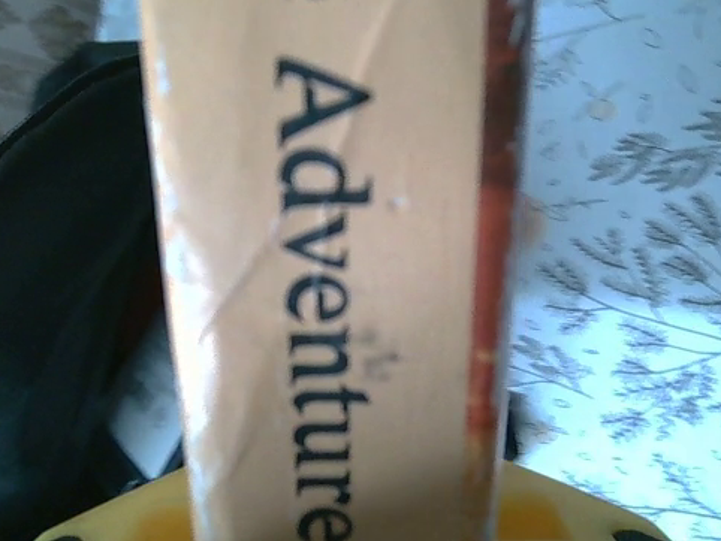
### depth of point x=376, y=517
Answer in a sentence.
The camera's distance to point x=376, y=517 comes out to 0.058 meters.

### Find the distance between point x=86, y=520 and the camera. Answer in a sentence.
Relative to the camera, point x=86, y=520 sits at a depth of 0.067 meters.

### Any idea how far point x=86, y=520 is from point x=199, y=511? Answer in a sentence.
The Euclidean distance from point x=86, y=520 to point x=199, y=511 measures 0.019 meters.

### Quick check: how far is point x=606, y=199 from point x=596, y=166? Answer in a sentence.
The distance from point x=606, y=199 to point x=596, y=166 is 0.016 meters.

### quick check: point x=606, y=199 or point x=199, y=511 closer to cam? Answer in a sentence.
For point x=606, y=199 versus point x=199, y=511, closer to the camera is point x=199, y=511.

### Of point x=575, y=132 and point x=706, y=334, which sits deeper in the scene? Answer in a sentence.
As for point x=575, y=132 and point x=706, y=334, the farther away is point x=575, y=132.

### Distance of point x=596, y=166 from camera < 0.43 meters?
yes

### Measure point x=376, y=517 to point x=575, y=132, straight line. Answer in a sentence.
The vector from point x=376, y=517 to point x=575, y=132 has a length of 0.245 meters.

